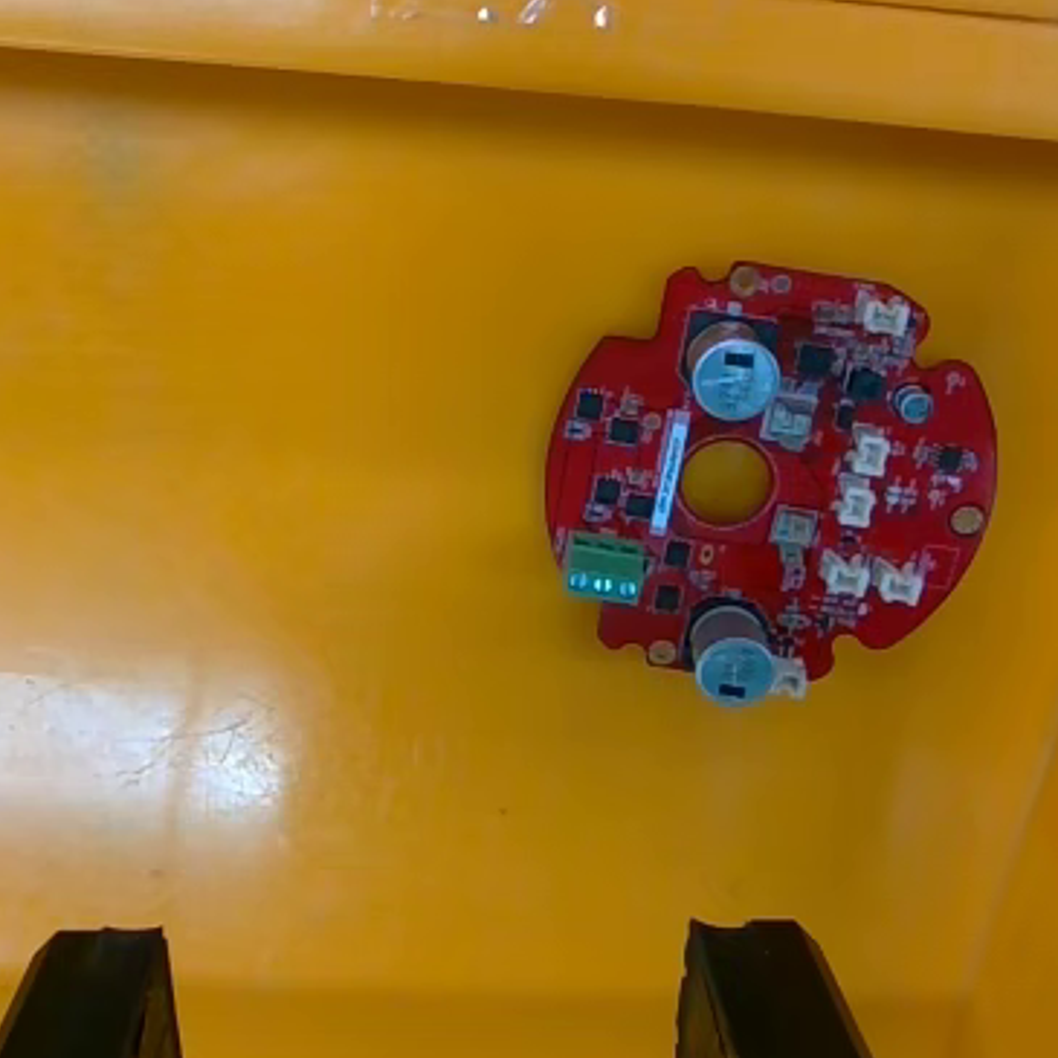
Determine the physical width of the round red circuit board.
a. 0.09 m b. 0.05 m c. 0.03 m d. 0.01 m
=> a.
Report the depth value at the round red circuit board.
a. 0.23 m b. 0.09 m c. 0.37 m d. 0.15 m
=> a.
